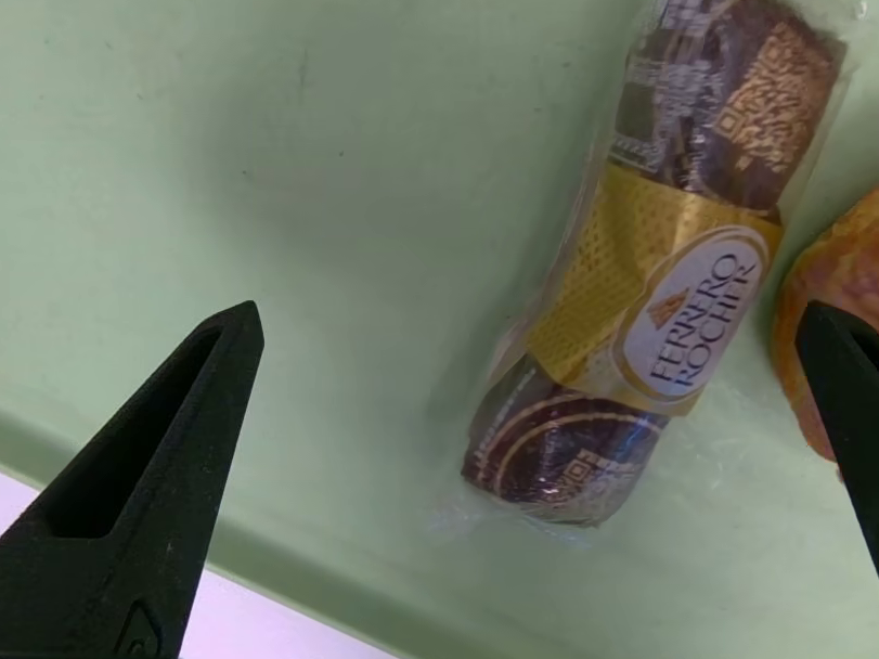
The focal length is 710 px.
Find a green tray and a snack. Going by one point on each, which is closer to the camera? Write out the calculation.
Green tray: at (101, 147), depth ≈ 16.4 cm
Snack: at (733, 69), depth ≈ 12.0 cm
Comparison: 12.0 < 16.4
Closer: snack
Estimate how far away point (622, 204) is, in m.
0.128
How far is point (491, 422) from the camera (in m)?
0.149
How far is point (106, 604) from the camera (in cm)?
6.7
